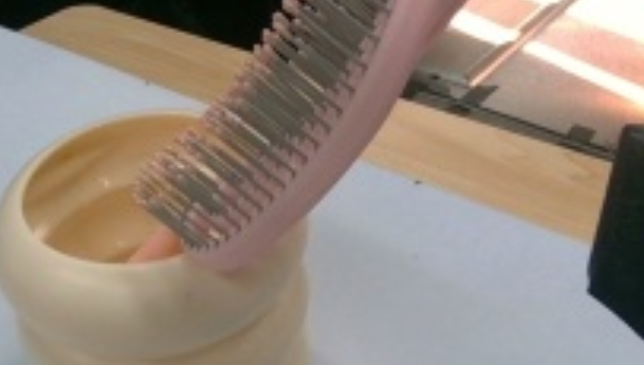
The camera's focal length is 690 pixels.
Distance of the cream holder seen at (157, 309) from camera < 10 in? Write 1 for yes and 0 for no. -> 1
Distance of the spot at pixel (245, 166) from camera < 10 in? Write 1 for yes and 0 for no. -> 1
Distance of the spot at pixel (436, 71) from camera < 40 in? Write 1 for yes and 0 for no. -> 0
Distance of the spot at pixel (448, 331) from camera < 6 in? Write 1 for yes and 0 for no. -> 0
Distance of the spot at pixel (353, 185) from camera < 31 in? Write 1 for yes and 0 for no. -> 1
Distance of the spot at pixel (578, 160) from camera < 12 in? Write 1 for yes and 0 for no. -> 0
